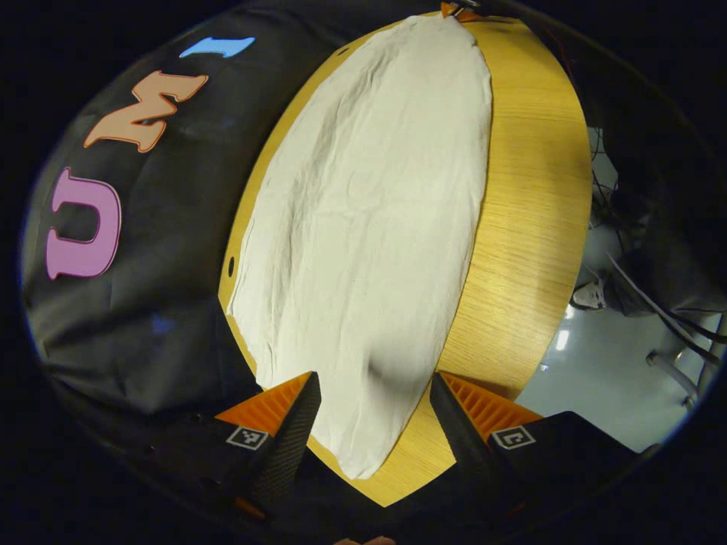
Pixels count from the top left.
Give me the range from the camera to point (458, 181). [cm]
13 cm
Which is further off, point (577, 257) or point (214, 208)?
point (214, 208)
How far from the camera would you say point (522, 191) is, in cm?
11 cm
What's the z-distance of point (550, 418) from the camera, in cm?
6 cm
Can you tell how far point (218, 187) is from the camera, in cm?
57 cm
